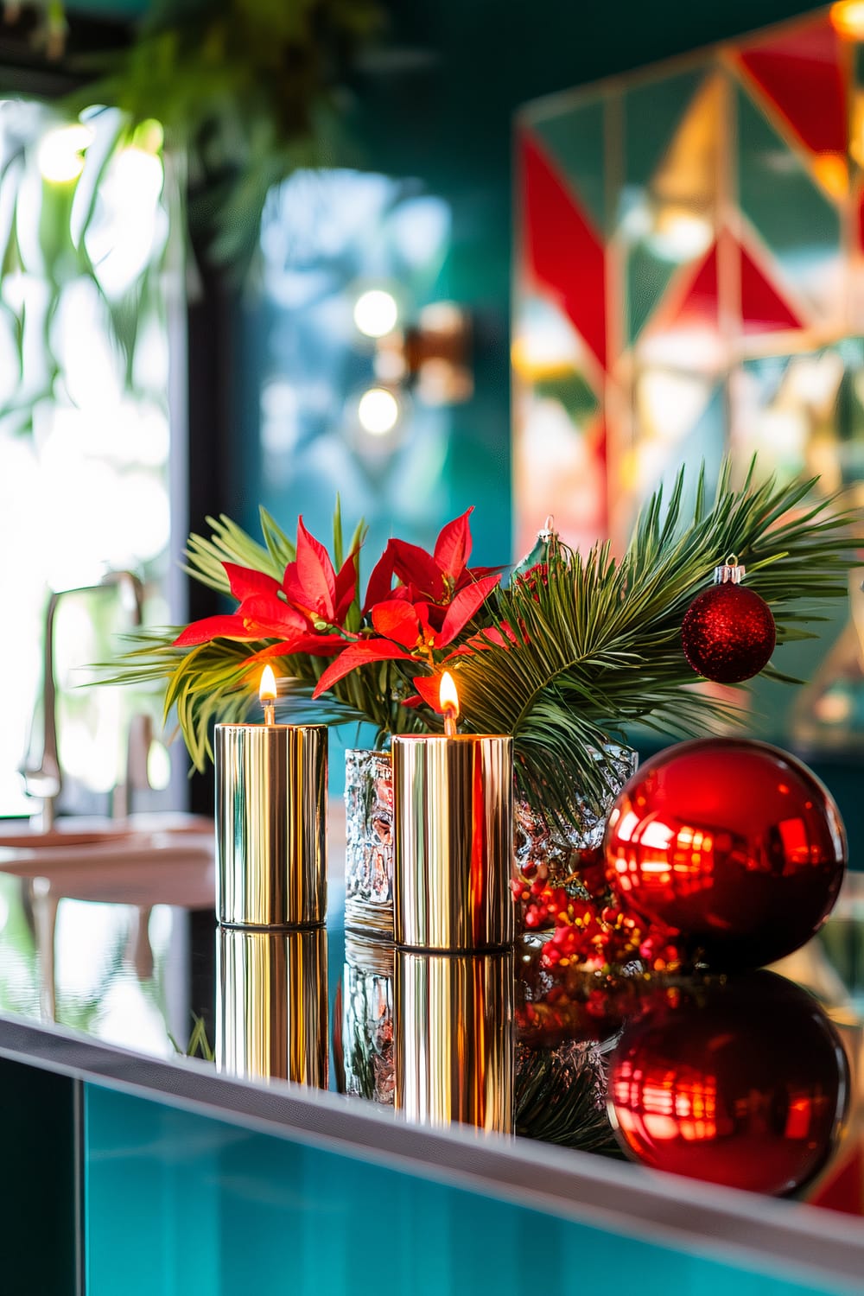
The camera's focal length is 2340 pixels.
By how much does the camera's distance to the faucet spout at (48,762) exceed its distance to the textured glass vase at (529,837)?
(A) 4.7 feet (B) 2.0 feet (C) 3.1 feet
C

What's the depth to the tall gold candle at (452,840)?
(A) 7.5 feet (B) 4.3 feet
B

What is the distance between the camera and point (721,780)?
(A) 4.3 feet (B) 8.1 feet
A

